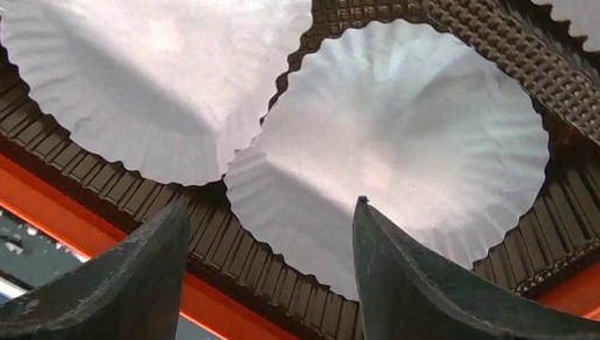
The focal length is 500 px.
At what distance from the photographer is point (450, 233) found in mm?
185

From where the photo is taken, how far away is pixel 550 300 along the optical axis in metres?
0.19

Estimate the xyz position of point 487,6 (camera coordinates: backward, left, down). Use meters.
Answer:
(-0.139, -0.052, -0.045)

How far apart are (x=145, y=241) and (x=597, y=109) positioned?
0.13 metres

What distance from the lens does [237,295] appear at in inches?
7.94

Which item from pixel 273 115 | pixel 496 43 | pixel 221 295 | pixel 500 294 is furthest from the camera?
pixel 221 295

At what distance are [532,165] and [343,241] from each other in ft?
0.24

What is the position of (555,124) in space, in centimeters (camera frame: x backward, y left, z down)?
(-15.7, -7.9, -1.4)

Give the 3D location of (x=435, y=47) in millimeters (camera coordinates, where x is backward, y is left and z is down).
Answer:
(-149, -40, -36)

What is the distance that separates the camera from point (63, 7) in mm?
162

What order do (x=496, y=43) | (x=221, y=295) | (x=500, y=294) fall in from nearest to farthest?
(x=500, y=294), (x=496, y=43), (x=221, y=295)

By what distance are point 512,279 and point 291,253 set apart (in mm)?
84

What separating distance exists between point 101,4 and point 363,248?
4.48 inches

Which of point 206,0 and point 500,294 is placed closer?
point 500,294

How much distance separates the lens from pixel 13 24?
0.17m

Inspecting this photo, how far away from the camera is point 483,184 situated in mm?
173

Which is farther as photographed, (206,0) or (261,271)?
(261,271)

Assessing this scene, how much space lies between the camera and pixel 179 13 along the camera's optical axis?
0.509ft

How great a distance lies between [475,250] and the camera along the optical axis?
188 mm

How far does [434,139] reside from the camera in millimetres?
166

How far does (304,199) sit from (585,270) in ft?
0.34

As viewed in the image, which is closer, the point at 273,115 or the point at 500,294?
the point at 500,294

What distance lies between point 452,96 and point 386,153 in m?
0.03
